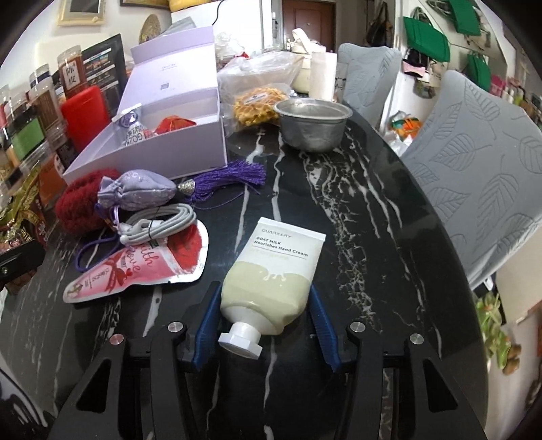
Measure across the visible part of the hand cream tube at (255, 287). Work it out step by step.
Actual size ≈ 4.7 cm
Edges: (225, 278), (306, 302)
Size in the image = √((306 − 225)² + (302 − 278)²) = 84 px
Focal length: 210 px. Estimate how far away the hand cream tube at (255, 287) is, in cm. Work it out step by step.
Depth = focal length × actual size ÷ size in the image = 210 × 4.7 ÷ 84 = 11.8 cm
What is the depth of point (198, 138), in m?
0.193
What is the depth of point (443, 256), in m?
0.140
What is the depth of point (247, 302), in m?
0.096
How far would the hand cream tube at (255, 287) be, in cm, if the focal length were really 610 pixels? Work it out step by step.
Depth = focal length × actual size ÷ size in the image = 610 × 4.7 ÷ 84 = 34.1 cm
